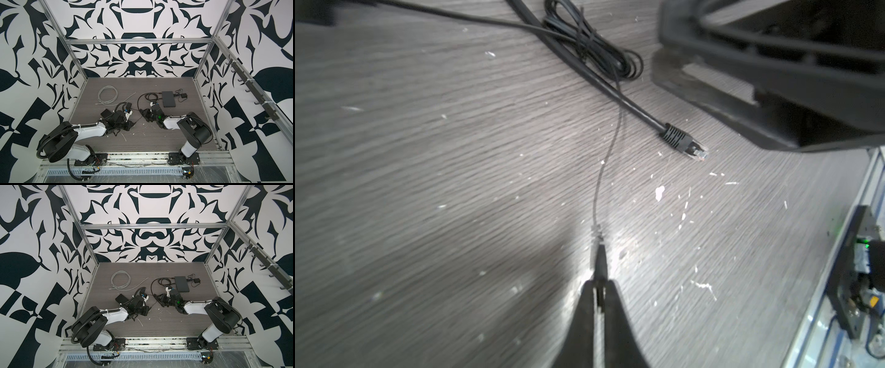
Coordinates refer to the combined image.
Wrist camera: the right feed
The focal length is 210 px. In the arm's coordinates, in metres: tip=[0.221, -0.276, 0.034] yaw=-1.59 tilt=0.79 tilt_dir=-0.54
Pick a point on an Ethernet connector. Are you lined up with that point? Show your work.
Ethernet connector: at (684, 145)
Where the gripper would land if lowered vertically: (594, 294)
Offset right in the picture ≈ 0.081 m
Offset up in the picture ≈ 0.083 m
Picture right, in the arm's axes = (cos(yaw), sin(yaw)) = (cos(-1.59), sin(-1.59)) = (-0.019, -1.000)
Picture up, in the arm's axes = (-sin(yaw), cos(yaw)) = (1.000, -0.019)
Move = offset right × picture right + offset up × picture up = 0.081 × (-0.019, -1.000) + 0.083 × (1.000, -0.019) = (0.081, -0.083) m
Target = tip + move = (0.221, -0.276) + (0.081, -0.083) = (0.302, -0.359) m
Length of the move = √(0.081² + (-0.083)²) = 0.116 m
Lined up (within 0.02 m)? 0.116 ≥ 0.02, so no
